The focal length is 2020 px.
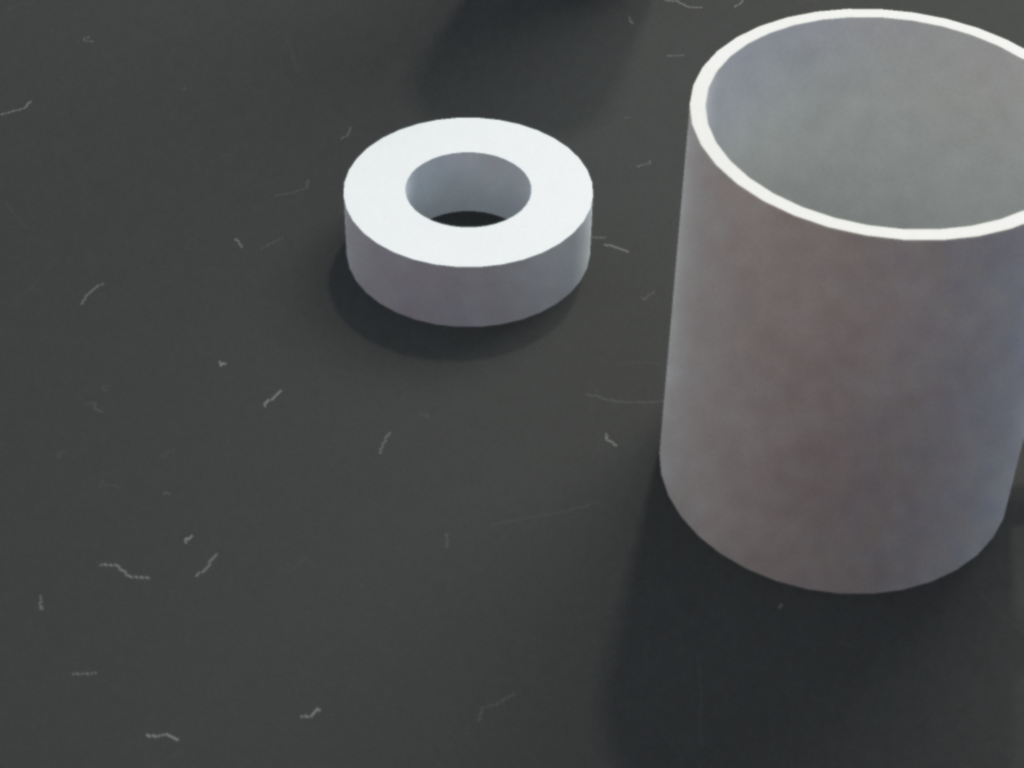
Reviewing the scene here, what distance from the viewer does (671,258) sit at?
1.709ft

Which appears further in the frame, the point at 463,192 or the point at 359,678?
the point at 463,192

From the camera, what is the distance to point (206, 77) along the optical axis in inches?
22.83

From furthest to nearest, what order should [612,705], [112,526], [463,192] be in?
[463,192] → [112,526] → [612,705]

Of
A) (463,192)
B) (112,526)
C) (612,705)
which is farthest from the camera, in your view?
(463,192)

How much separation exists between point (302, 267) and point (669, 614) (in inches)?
5.72

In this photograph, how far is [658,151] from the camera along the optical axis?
556 mm

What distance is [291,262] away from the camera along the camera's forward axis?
0.517 metres

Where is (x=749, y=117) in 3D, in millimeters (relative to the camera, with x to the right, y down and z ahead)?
(51, -57, 434)

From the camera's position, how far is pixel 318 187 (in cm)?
54.1

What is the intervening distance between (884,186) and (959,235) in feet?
0.282

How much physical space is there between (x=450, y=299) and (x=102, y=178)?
112 millimetres

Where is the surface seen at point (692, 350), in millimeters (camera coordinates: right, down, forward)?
(38, -7, 422)

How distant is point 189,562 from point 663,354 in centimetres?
12.8

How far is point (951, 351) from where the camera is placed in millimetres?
391

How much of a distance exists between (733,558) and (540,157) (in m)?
0.131

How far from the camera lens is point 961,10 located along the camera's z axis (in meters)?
0.613

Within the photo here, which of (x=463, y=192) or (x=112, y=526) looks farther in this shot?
(x=463, y=192)

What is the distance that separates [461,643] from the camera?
423 mm

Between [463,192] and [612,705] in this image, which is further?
[463,192]

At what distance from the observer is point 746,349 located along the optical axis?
1.324 ft

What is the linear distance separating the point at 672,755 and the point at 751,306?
0.297 feet

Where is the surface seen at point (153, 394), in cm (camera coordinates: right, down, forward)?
(-8.5, 0.2, 47.9)
